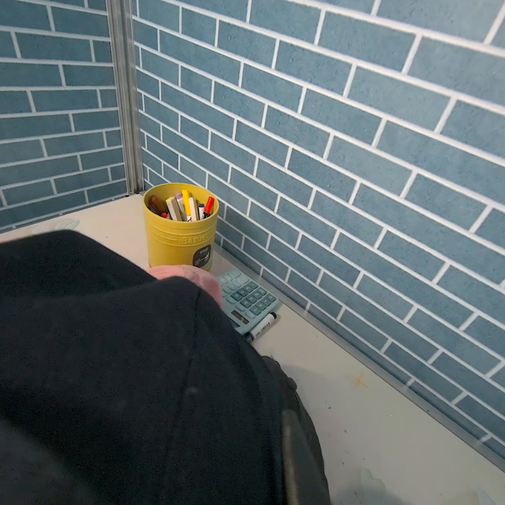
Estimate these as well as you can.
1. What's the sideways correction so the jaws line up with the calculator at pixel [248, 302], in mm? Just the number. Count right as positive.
-33
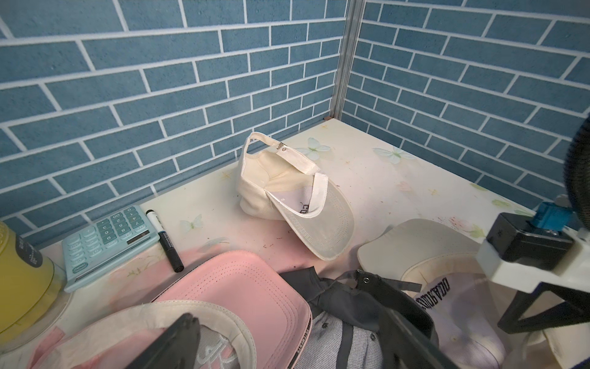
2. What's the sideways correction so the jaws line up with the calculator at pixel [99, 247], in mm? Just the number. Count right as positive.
-295
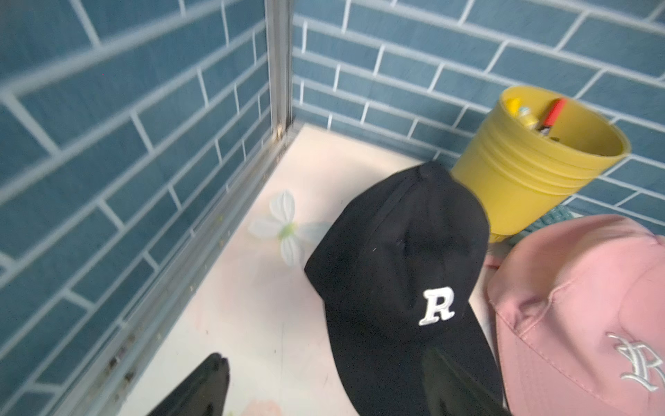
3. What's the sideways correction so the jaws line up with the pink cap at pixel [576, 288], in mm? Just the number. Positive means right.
+233
